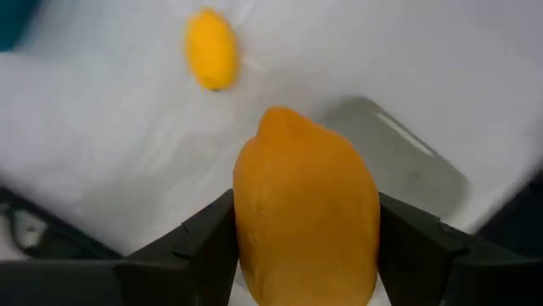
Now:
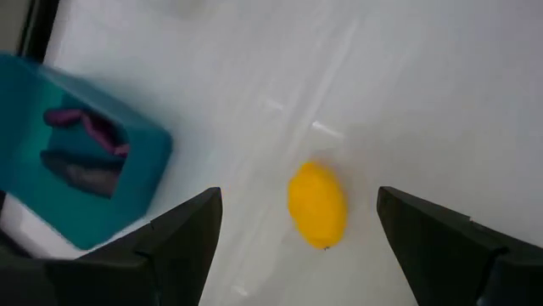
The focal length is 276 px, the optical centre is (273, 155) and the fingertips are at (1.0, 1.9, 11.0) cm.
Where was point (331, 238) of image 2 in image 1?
[221, 79]
